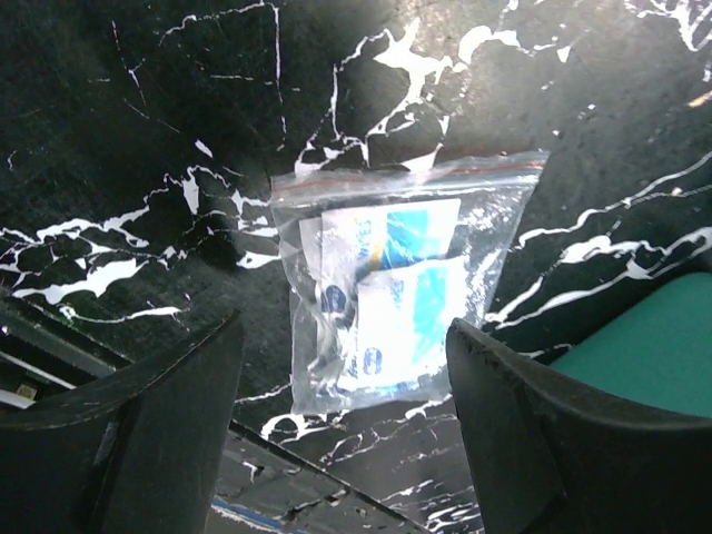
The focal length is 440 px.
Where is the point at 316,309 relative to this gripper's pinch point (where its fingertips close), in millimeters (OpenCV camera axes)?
(-10, -4, 14)

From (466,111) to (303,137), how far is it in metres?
0.051

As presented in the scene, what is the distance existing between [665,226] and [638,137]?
5.1 centimetres

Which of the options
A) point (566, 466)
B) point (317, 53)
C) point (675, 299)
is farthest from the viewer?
point (675, 299)

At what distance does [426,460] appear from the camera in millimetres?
285

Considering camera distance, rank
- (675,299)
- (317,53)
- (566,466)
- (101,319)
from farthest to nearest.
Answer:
(675,299)
(101,319)
(317,53)
(566,466)

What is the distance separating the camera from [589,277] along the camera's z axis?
191 millimetres

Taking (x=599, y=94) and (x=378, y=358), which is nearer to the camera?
(x=599, y=94)

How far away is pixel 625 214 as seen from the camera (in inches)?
6.68

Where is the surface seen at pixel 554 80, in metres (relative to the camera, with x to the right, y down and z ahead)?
(0.062, -0.057, 0.130)

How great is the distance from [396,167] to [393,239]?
2.5 centimetres

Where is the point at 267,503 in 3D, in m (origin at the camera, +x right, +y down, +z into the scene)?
(-0.056, 0.161, 0.299)

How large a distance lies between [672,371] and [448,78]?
0.510ft

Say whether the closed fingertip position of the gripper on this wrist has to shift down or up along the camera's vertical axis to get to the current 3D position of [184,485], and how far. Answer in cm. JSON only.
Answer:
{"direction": "down", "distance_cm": 2.9}

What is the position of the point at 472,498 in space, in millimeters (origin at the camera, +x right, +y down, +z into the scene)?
(99, 182, 345)

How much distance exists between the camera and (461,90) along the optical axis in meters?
0.128

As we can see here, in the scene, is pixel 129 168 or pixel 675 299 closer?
pixel 129 168

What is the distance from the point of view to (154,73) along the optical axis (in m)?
0.114

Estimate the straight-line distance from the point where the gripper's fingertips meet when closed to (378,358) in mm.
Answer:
34

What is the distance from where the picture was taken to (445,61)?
0.401 ft

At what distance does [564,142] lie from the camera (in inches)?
5.71

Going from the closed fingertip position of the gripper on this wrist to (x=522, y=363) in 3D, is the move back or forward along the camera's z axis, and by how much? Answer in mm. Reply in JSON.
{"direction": "back", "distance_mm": 49}

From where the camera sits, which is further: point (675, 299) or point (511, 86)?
point (675, 299)

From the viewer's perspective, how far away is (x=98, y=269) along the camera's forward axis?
0.495 feet

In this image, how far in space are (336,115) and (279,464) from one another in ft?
0.711

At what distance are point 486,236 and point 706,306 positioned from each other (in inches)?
4.19

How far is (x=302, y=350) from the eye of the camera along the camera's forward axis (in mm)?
176
